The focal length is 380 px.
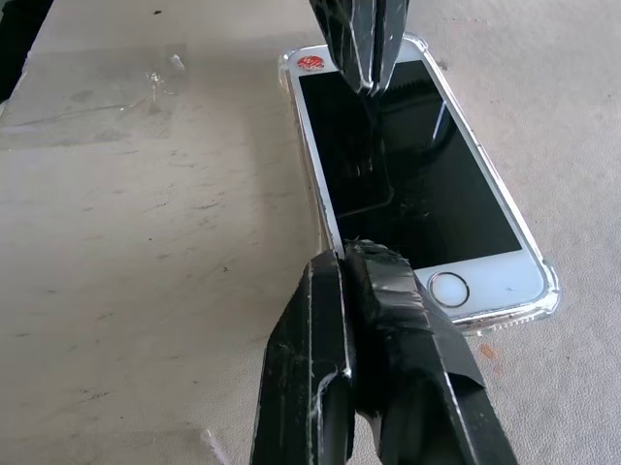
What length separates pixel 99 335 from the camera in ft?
0.36

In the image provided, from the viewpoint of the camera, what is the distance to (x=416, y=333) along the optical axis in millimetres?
61

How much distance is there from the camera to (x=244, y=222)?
0.12m

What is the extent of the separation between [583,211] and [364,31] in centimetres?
8.8

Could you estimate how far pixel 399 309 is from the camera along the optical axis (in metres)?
0.07

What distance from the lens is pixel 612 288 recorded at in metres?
0.11

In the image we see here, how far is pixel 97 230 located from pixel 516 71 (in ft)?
0.56

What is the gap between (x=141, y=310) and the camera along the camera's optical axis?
0.366 feet

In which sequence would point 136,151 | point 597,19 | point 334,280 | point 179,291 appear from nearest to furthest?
1. point 334,280
2. point 179,291
3. point 136,151
4. point 597,19

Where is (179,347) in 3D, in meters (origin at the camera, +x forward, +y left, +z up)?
(0.106, 0.035, -0.032)

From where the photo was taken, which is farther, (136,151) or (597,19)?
(597,19)

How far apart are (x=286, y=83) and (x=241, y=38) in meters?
0.04

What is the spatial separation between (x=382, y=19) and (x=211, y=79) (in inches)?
3.21

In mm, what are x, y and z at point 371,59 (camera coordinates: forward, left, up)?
(108, -19, 49)

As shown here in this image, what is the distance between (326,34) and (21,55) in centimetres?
15.2

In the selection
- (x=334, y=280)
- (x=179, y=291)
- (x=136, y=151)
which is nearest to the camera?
(x=334, y=280)

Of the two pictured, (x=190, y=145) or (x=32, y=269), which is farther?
(x=190, y=145)

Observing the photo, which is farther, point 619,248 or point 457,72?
point 457,72

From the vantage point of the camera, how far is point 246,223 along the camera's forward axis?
4.90 inches

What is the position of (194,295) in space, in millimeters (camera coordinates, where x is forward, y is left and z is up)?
(113, 32, -19)

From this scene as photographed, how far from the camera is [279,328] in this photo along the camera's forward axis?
67mm

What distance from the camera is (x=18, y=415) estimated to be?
0.10m

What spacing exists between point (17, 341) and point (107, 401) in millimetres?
34
